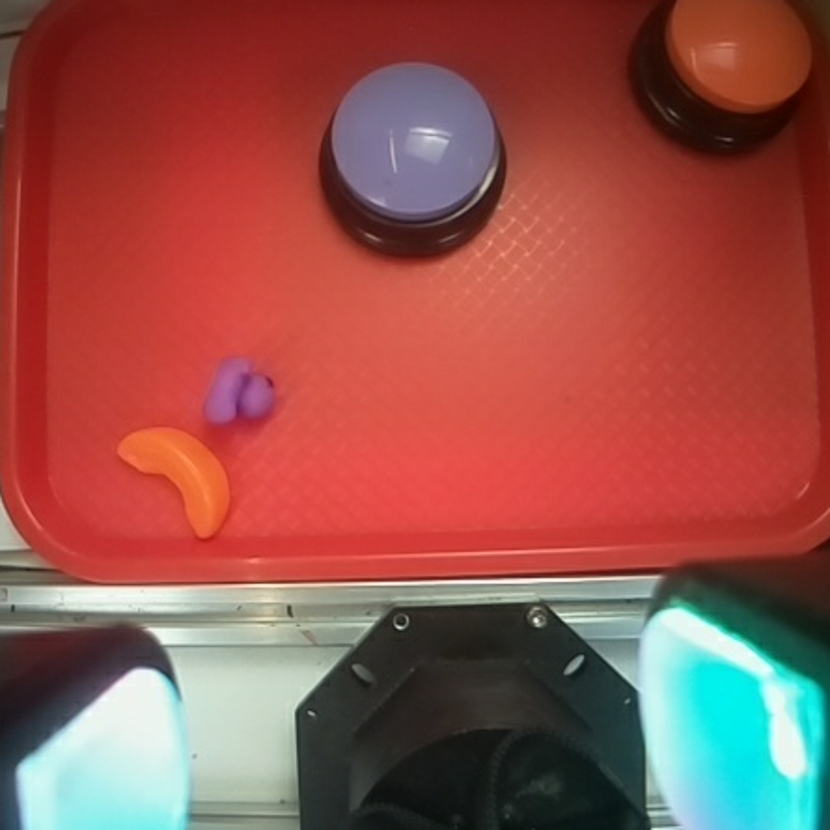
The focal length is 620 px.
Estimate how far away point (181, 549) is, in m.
0.280
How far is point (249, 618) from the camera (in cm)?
28.2
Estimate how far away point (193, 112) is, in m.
0.297
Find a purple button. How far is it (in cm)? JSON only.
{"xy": [415, 138], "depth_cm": 26.1}
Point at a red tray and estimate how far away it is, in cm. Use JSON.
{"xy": [622, 385], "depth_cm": 29.6}
